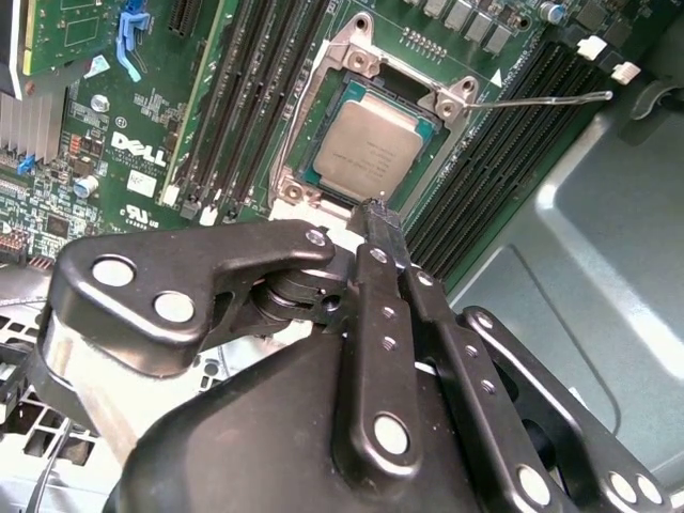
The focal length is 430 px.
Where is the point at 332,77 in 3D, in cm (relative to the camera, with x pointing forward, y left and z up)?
(18.9, 0.3, 7.9)

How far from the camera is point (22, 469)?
21.9 centimetres

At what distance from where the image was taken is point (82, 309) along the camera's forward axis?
65 mm

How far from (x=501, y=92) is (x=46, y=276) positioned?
28.5 centimetres

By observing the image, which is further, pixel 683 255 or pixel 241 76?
pixel 241 76

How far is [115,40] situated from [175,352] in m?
0.156

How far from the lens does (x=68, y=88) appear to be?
189 millimetres

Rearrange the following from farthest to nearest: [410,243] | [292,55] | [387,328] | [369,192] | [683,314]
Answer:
[410,243], [369,192], [292,55], [683,314], [387,328]

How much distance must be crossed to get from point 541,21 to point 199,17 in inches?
5.69

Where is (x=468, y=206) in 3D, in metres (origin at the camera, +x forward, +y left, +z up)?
(0.227, -0.069, 0.025)

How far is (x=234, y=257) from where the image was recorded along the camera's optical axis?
0.296 ft

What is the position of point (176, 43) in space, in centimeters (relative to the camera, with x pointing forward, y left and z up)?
(18.0, 7.0, 9.0)

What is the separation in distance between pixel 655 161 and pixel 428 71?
101 millimetres

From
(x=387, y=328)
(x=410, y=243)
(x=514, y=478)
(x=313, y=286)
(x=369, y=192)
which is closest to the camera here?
(x=514, y=478)

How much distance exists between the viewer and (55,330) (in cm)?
7.0

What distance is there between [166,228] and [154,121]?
0.059 metres

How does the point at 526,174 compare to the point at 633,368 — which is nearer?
the point at 633,368

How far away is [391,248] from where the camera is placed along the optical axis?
0.455ft

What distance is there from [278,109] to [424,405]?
151 mm

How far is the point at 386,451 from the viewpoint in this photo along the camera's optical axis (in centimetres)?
6.0

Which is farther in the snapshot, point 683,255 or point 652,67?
point 652,67

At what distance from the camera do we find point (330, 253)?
0.374ft

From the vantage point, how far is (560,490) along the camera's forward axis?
0.235 ft
